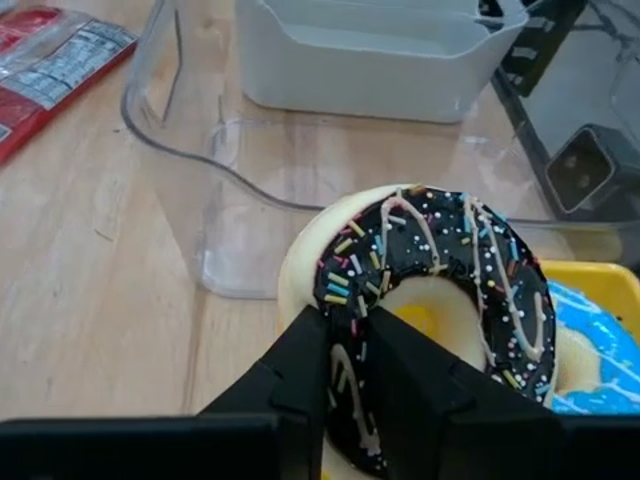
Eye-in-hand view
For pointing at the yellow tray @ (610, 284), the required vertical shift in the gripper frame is down.
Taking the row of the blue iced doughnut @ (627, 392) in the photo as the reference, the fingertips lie above it.
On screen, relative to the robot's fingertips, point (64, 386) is lower.
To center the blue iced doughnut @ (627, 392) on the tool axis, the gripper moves 11 cm to the right and 5 cm down.
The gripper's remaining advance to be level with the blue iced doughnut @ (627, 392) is 3 cm.
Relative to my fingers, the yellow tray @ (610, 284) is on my right.
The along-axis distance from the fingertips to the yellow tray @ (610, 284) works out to 8 cm.
